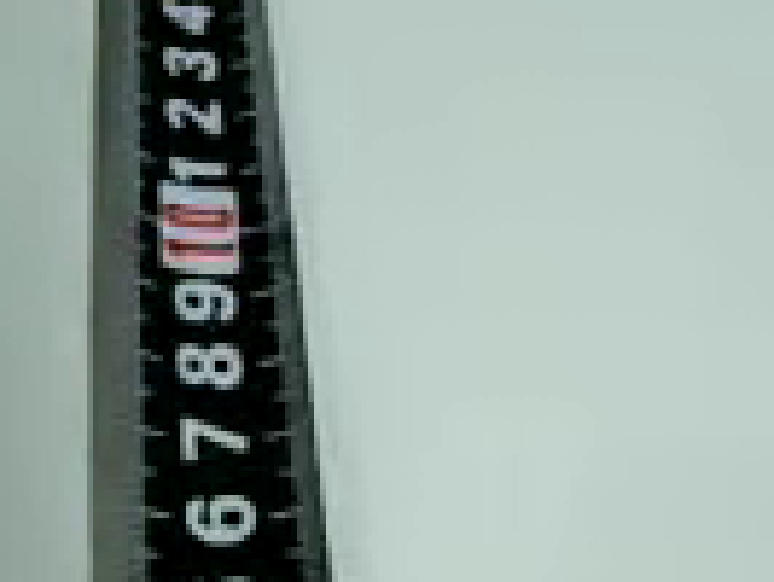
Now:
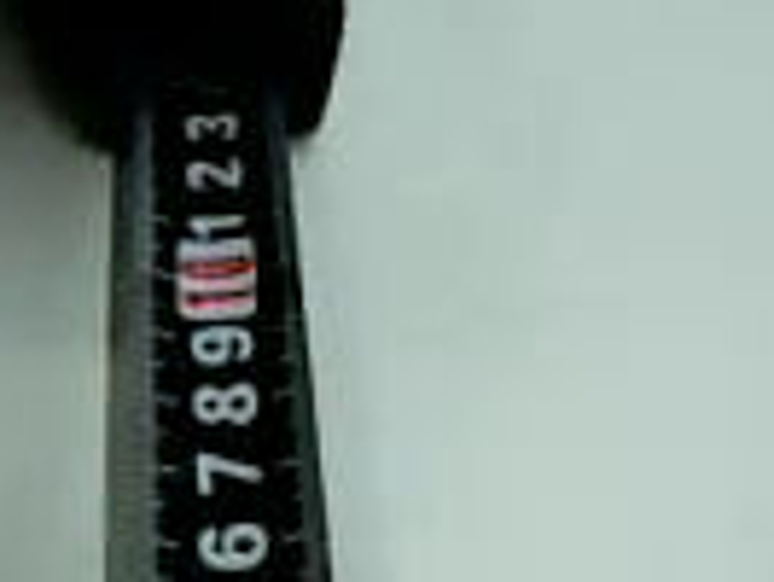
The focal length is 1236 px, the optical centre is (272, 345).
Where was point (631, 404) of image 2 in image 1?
out of view
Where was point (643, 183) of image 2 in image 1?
out of view
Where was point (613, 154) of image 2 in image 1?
out of view
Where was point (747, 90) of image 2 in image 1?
out of view
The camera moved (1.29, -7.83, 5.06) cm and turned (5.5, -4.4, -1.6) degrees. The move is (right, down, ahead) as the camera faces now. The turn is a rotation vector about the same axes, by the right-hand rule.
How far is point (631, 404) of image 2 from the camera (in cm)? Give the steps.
Same point in image 1: out of view, so can't triangulate
Depth ≈ 16.7 cm
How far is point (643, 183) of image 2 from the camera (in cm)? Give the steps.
Same point in image 1: out of view, so can't triangulate
Depth ≈ 19.4 cm
